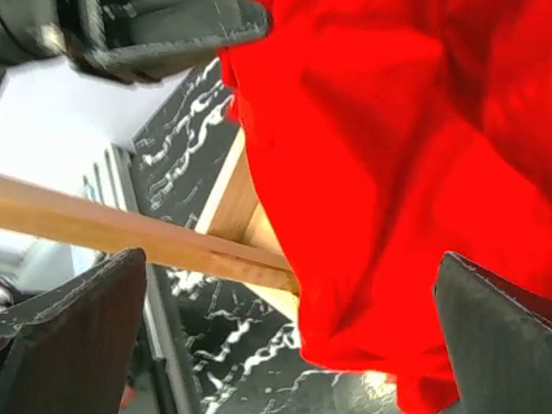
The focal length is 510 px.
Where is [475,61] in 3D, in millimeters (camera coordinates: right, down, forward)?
(140, -102, 349)

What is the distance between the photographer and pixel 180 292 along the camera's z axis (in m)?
0.563

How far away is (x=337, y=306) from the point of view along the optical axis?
316 millimetres

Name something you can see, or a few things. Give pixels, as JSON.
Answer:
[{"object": "t-shirt", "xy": [417, 137]}]

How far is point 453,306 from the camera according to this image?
13.1 cm

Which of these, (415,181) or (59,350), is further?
(415,181)

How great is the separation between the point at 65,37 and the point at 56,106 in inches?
18.67

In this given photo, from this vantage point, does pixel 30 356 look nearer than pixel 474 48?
Yes

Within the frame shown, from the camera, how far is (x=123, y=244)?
12.24 inches

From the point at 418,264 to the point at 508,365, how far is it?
0.727 feet

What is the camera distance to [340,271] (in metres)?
0.320

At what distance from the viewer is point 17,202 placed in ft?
0.855

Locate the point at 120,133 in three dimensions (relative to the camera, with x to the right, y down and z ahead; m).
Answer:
(-0.223, -0.106, 0.736)

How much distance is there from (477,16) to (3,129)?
59.4 cm

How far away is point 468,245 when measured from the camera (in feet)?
0.983

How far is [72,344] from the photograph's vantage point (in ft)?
0.339

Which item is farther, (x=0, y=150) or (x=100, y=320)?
(x=0, y=150)

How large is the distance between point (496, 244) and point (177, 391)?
0.367 m
